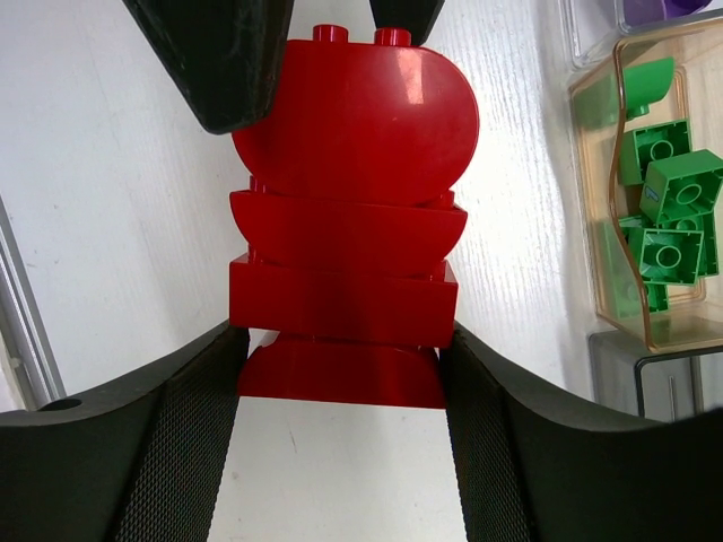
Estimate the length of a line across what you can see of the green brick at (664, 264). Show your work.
Physical span ≈ 3.2 cm
Opposite edges: (663, 284), (666, 230)
Apparent span = sqrt((666 - 663)^2 + (284 - 230)^2) = 54 px
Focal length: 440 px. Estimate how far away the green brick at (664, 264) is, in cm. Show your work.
Depth = focal length * physical span / apparent span = 440 * 3.2 / 54 = 26.1 cm
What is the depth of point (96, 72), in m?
0.291
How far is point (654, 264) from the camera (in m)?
0.257
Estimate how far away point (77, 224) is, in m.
0.305
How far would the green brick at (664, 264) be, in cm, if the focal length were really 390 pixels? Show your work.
Depth = focal length * physical span / apparent span = 390 * 3.2 / 54 = 23.1 cm
